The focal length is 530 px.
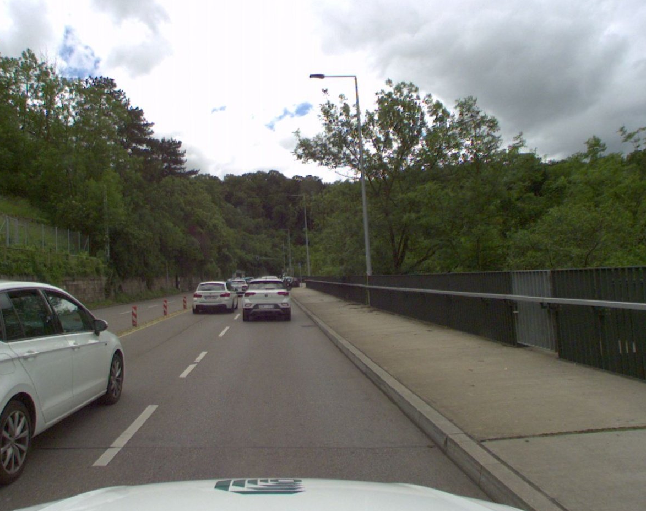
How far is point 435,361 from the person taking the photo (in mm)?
8766

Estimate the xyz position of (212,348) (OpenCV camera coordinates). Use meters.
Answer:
(-2.57, 2.08, 11.72)

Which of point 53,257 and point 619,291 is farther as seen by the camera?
point 53,257

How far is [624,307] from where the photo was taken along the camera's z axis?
6.59 metres

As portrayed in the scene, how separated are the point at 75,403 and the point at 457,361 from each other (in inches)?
225

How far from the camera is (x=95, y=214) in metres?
37.0

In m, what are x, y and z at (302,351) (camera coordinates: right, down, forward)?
(-0.52, 2.04, 11.39)

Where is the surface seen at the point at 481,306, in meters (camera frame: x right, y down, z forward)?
(3.01, 1.01, 11.06)

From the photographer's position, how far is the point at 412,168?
27.0 m

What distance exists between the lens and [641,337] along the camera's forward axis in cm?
658

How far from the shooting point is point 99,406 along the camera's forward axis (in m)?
5.81

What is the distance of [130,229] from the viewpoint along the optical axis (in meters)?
39.9

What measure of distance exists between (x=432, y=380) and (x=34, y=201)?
139 feet

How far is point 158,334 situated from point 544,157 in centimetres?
1580

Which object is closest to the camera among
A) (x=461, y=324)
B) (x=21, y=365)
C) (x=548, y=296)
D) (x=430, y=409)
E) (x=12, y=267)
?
(x=21, y=365)

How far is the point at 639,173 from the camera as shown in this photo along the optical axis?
21.1m

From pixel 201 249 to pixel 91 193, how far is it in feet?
92.8

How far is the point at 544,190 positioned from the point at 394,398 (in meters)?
17.1

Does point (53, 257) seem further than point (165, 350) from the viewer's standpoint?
Yes

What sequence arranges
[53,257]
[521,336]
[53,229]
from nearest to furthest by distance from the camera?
[521,336] < [53,257] < [53,229]

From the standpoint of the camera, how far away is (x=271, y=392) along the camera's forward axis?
734 centimetres

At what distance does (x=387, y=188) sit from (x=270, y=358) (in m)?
18.9

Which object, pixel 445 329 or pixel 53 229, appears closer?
pixel 445 329
